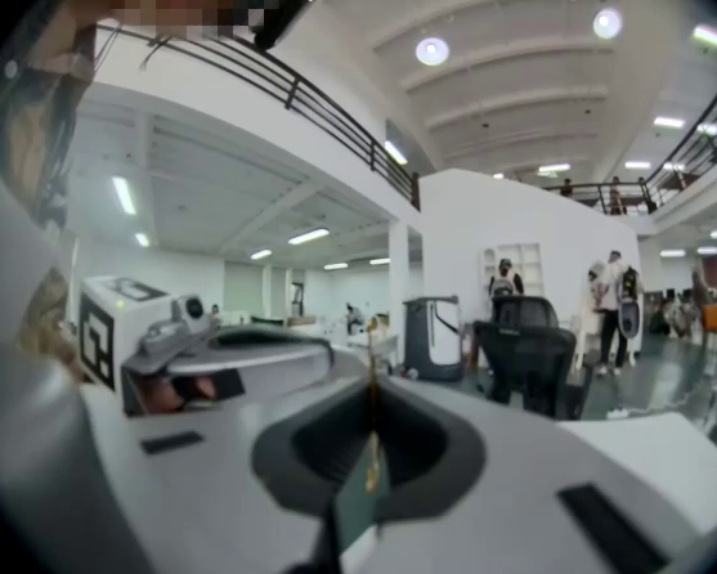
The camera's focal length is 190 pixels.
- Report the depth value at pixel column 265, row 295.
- roughly 6.73 m
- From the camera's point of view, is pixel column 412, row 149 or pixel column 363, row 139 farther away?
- pixel column 412, row 149
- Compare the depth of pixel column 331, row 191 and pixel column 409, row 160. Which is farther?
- pixel column 409, row 160
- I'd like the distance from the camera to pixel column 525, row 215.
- roughly 2.37 m
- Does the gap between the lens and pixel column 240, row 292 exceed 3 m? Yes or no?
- yes
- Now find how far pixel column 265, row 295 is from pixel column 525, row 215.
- roughly 7.61 m
